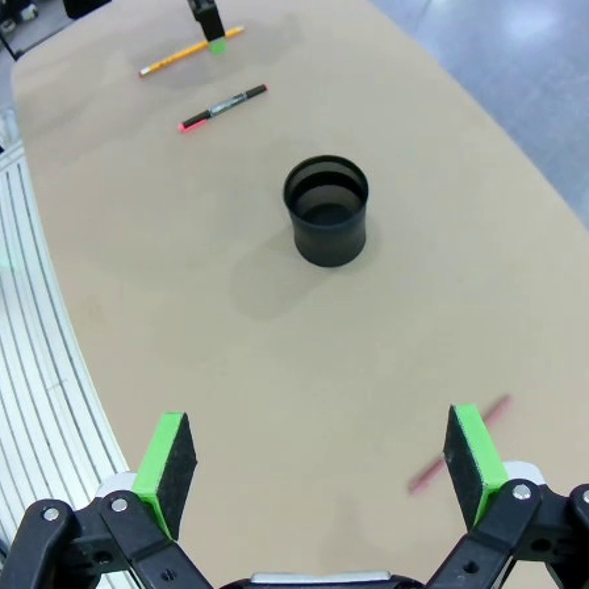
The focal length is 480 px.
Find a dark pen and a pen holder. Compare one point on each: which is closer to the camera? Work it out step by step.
Dark pen: pixel (257, 90), depth: about 62.5 cm
Pen holder: pixel (325, 193), depth: about 50.4 cm
Compare the depths: 50.4 < 62.5
Closer to the camera: pen holder
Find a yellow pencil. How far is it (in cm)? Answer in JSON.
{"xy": [189, 50], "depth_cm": 67.2}
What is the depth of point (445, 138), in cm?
58.0
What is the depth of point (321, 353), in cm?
49.8
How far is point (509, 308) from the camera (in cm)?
49.7
